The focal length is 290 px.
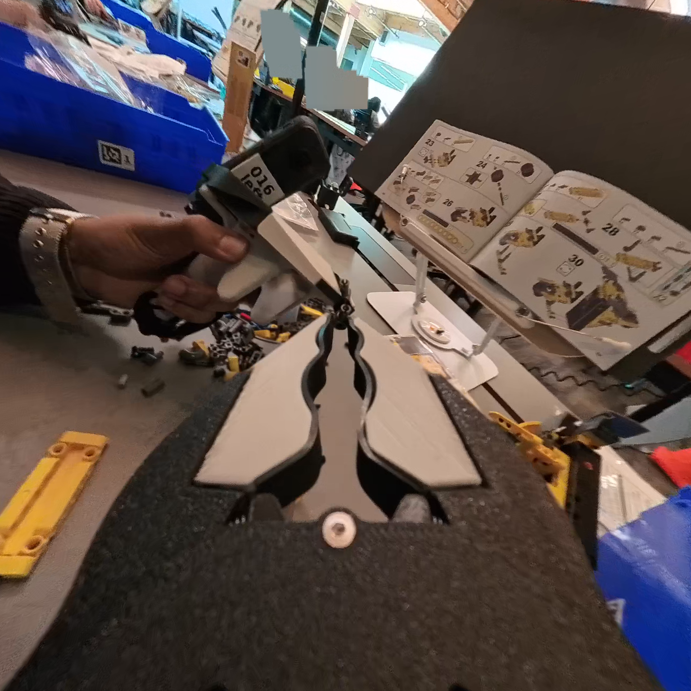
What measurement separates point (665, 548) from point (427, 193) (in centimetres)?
42.1

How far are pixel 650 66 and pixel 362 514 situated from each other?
1.632 ft

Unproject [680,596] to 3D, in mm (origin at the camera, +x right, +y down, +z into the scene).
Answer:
(206, 154, 178)

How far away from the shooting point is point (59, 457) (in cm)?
17.2

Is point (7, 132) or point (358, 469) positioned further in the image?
point (7, 132)

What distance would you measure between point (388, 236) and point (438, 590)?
7.499ft

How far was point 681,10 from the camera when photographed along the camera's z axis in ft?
8.312

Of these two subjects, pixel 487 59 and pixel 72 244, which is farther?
pixel 487 59

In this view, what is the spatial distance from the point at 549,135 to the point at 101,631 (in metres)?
0.468

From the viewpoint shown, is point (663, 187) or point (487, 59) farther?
point (487, 59)

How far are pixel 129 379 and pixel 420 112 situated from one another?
19.60 inches

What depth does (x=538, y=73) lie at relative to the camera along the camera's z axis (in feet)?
1.105

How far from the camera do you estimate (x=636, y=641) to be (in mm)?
178

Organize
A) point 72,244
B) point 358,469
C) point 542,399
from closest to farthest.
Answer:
point 358,469, point 72,244, point 542,399

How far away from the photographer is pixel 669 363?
1183mm

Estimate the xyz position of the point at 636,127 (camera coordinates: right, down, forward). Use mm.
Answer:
(282, -210, 280)

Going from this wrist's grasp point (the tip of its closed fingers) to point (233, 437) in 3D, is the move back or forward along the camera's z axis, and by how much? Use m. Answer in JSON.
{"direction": "back", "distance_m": 0.079}

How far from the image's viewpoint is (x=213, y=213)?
238 mm

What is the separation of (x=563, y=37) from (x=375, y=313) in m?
0.384

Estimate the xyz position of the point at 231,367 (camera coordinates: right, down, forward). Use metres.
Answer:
(-0.108, 0.021, 0.273)

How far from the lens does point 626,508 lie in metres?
0.374

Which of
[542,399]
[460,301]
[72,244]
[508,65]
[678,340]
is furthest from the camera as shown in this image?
[460,301]

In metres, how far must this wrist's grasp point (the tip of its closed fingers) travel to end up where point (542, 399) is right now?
0.494

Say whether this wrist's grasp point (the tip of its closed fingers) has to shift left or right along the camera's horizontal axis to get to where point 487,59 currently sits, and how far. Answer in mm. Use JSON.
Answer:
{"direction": "right", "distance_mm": 184}

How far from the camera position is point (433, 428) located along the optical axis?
7.7cm

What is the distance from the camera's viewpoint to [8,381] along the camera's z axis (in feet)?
0.639

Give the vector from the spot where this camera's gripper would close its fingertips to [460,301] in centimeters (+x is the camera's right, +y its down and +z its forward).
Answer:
(104.2, -38.8, 247.4)
